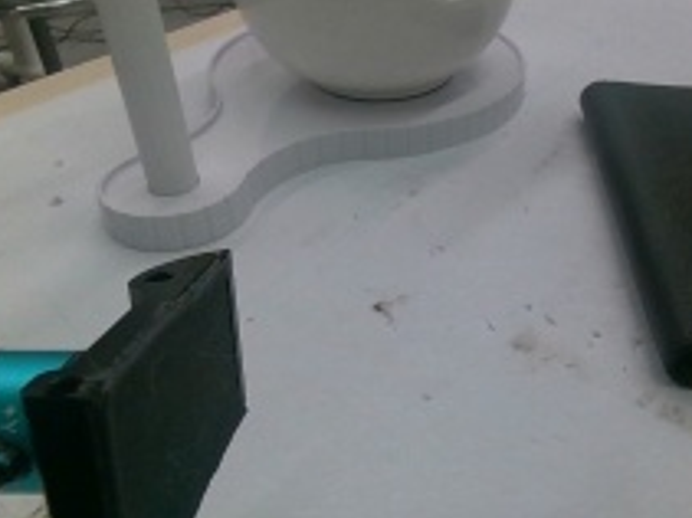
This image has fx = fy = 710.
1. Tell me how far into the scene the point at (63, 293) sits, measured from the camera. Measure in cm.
26.8 centimeters
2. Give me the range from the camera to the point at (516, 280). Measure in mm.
257 millimeters
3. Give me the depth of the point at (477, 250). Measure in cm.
27.1 centimeters
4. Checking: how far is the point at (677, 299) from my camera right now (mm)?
216 millimeters
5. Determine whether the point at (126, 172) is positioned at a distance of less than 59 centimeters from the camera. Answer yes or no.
Yes
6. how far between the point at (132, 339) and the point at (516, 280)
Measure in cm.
19.5 centimeters
